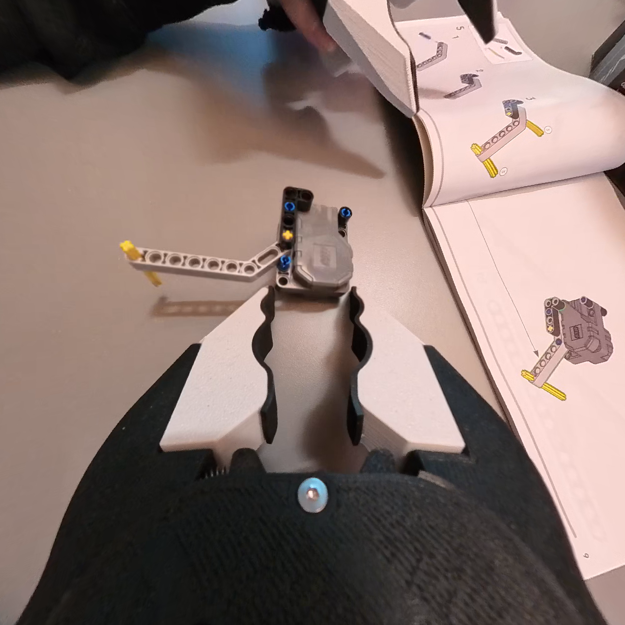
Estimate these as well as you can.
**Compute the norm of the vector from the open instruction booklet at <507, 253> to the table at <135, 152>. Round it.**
26 centimeters

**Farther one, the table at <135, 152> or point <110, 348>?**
The table at <135, 152>

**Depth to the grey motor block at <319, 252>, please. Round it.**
13 centimeters

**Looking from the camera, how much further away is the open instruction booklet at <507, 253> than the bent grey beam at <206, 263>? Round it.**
4 centimeters

